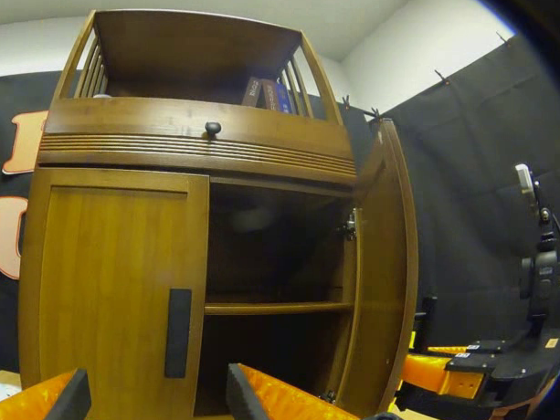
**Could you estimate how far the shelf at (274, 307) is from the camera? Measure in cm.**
44.3 cm

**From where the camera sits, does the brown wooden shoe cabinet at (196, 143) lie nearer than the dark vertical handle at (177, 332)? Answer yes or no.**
no

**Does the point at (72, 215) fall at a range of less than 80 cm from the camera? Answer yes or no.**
yes

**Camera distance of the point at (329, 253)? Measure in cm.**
60.3 cm

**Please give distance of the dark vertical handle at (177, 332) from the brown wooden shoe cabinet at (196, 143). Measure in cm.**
32.7 cm

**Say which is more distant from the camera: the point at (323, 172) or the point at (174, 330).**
the point at (323, 172)

